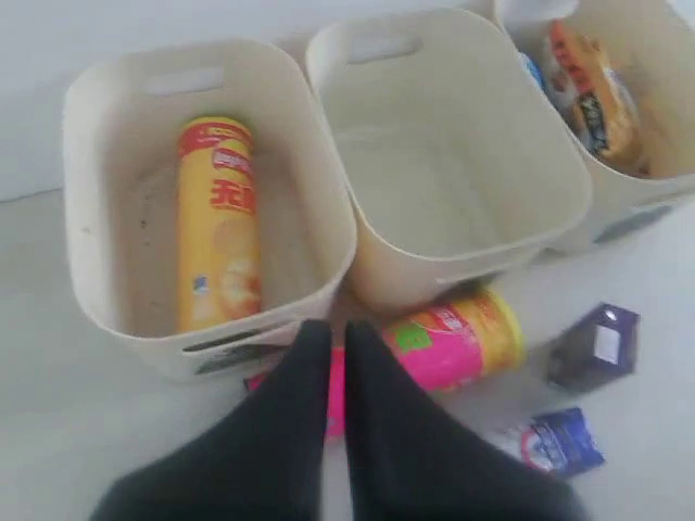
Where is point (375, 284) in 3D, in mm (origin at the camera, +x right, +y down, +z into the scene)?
(23, 38, 414)

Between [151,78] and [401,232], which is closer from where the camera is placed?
[151,78]

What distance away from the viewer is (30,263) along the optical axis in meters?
0.489

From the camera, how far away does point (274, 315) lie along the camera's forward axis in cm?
33.0

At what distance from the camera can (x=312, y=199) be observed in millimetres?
434

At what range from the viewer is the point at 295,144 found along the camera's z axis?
46.5 centimetres

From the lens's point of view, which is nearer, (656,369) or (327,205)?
(327,205)

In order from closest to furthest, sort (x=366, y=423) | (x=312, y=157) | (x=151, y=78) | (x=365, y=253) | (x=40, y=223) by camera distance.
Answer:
(x=366, y=423) < (x=365, y=253) < (x=312, y=157) < (x=151, y=78) < (x=40, y=223)

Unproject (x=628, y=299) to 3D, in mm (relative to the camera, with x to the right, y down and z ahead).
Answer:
(267, 60, 508)

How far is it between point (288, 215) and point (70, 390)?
0.237m

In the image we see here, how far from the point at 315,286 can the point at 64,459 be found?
0.776ft

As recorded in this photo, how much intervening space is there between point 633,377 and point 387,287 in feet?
0.801

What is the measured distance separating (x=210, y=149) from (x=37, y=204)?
0.196 metres

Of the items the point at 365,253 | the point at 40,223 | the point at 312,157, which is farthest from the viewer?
the point at 40,223

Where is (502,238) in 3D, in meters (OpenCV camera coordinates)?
(0.147, 0.002, 0.502)

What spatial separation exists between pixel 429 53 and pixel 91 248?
1.092 ft

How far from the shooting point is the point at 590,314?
1.392 ft

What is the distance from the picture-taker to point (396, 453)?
6.4 cm

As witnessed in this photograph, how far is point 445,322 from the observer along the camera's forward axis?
0.410 meters

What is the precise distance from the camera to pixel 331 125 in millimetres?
563

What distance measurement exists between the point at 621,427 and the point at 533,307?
4.62 inches

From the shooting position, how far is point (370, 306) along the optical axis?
1.531ft

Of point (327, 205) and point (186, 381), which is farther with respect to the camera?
point (186, 381)
